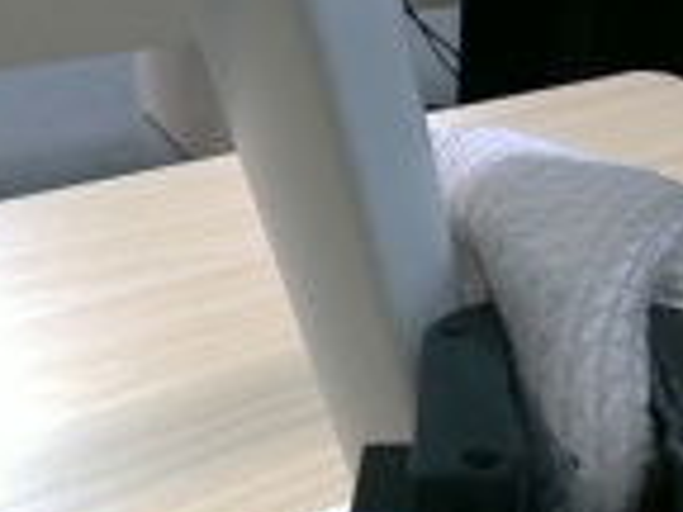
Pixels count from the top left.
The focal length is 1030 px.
> How far is the spot at (286, 21) to the grey quilted cloth seen at (599, 296)? Measure in mm.
37
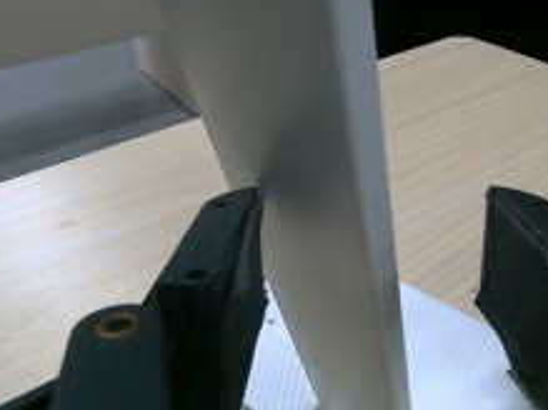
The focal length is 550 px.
> How far is the slanted stem seen at (301, 103) to the spot at (168, 91)? Measure in mm.
2072
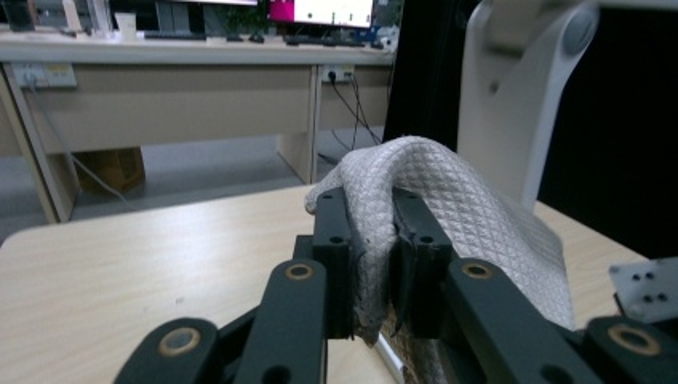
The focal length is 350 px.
> How far is the spot at (192, 146) to the quilted cloth seen at (448, 208)? Measure in mm.
2597
